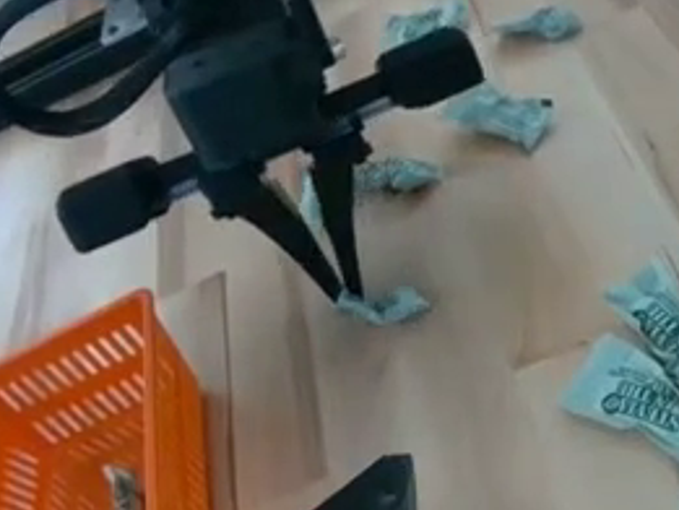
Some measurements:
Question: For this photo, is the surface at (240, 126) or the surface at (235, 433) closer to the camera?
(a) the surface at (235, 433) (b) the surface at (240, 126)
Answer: (b)

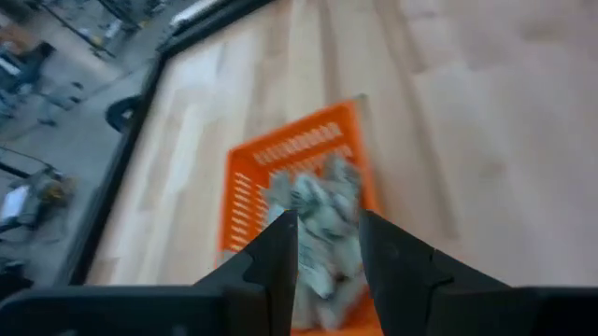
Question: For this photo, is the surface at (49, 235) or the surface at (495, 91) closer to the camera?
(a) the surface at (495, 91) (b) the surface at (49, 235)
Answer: (a)

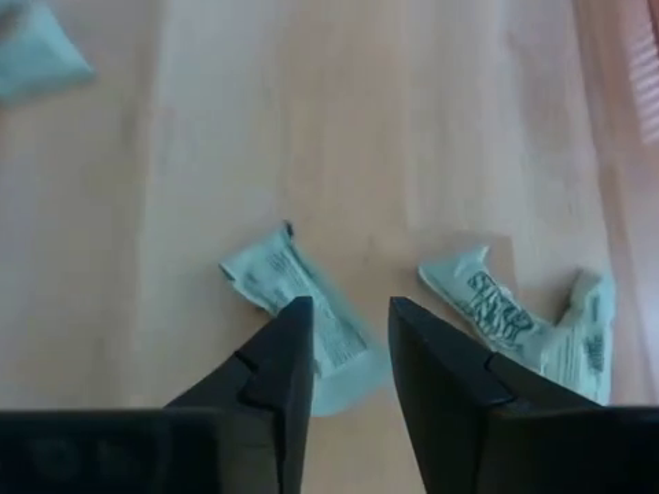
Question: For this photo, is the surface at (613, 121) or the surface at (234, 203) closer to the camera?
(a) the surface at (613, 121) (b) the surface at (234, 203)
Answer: (b)

